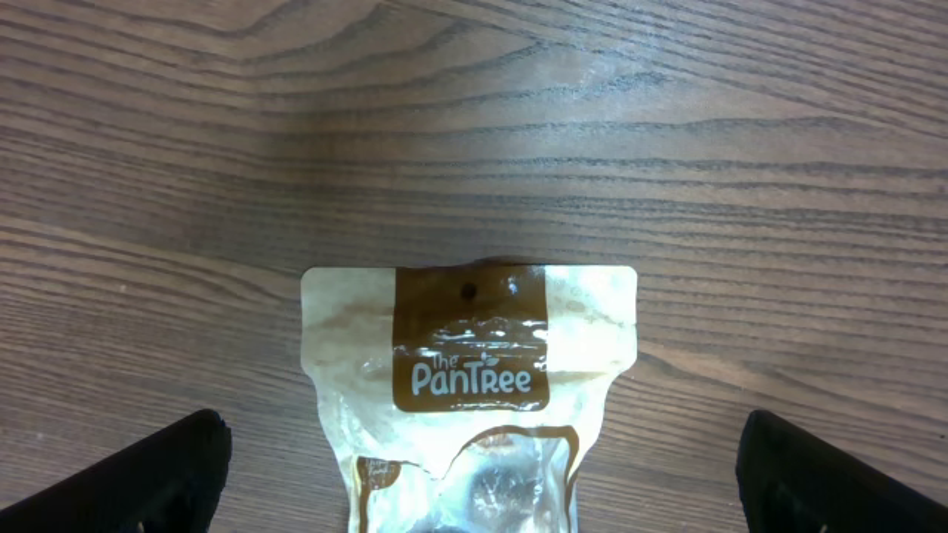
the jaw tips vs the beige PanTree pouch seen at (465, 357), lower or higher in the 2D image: lower
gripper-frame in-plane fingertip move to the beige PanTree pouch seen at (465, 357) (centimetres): 0.4 to the left, 5.8 down
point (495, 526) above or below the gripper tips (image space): below
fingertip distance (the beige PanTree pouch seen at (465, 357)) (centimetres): 12.0
